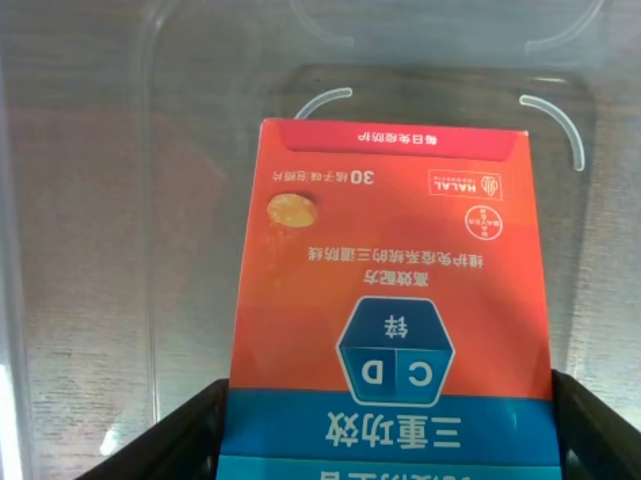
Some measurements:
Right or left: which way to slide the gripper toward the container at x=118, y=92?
left
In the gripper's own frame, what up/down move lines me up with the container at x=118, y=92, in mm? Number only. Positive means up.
55
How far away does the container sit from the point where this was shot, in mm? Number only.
160
